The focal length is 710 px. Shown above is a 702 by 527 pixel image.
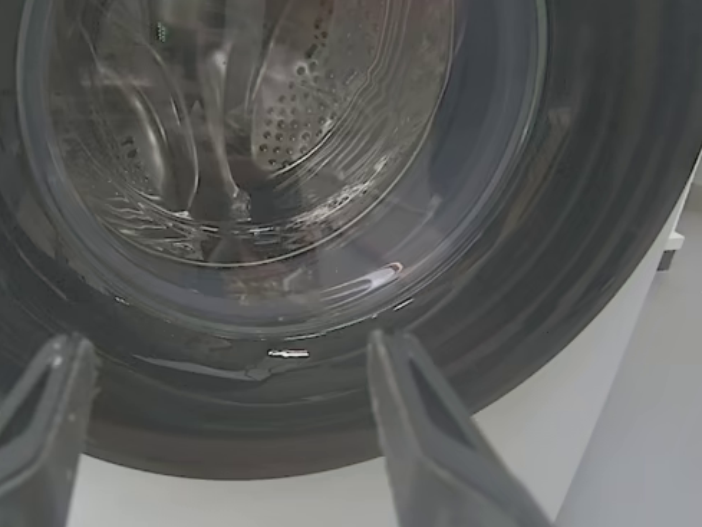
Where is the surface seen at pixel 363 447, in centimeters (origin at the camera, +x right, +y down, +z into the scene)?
(1.0, 13.3, 50.8)

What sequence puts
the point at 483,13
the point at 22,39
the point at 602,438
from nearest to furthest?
the point at 22,39 → the point at 483,13 → the point at 602,438

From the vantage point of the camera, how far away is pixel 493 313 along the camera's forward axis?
501 mm

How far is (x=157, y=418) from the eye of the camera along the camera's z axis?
45.5 centimetres

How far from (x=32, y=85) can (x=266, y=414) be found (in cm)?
26.0

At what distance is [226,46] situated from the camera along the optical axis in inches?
17.13

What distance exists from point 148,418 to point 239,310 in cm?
9.7

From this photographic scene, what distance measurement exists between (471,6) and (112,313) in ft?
0.949

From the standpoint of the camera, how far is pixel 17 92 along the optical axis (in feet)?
1.181

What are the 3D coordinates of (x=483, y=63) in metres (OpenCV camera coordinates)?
(0.081, -0.124, 0.463)

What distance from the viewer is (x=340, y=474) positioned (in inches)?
22.48

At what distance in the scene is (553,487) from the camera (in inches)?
26.73

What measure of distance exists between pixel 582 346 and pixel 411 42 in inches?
11.35

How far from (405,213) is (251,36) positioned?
160mm

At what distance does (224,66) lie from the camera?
0.442 m

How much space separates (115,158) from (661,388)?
0.898 meters

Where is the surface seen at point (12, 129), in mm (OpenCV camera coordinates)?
(-182, -73, 364)

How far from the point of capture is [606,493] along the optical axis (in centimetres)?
85.4

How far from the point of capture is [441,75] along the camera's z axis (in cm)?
47.7

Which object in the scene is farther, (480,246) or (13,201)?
(480,246)

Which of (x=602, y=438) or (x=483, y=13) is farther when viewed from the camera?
(x=602, y=438)

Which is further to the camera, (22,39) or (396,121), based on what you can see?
(396,121)

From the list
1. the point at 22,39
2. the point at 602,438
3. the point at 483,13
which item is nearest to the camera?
the point at 22,39
